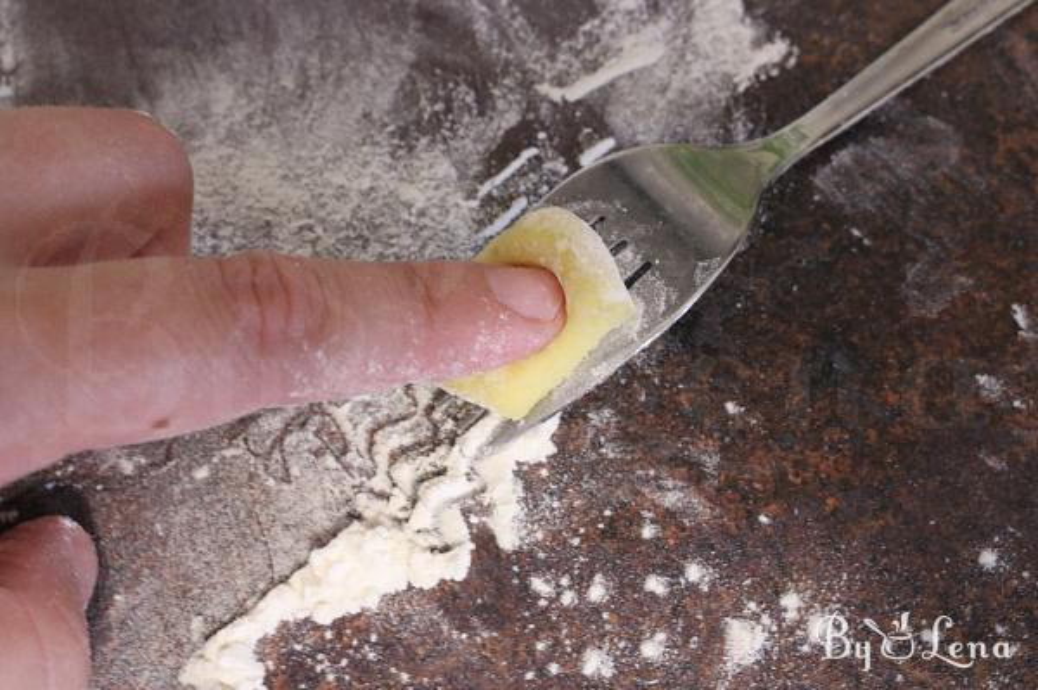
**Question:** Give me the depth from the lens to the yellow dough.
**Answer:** 204 mm

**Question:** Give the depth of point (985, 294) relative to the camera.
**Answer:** 230 mm

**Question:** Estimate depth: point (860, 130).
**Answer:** 237 mm

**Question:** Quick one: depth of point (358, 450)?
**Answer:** 229 mm

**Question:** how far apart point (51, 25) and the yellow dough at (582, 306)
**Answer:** 108 mm

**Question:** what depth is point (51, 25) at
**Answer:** 247 mm

